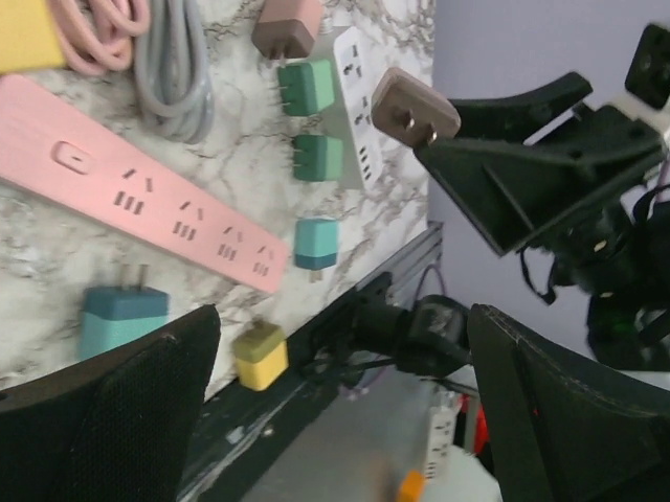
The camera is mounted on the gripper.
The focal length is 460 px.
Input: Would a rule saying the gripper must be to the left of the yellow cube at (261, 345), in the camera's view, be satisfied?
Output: no
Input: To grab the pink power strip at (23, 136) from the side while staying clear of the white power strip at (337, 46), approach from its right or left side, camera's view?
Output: left
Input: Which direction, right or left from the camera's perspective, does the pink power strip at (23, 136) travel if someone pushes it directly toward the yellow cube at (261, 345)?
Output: right
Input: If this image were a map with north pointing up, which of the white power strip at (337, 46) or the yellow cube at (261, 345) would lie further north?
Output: the white power strip
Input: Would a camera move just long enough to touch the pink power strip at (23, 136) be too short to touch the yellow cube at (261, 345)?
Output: yes
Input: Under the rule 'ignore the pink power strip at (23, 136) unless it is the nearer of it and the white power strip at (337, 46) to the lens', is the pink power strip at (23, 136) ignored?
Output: no
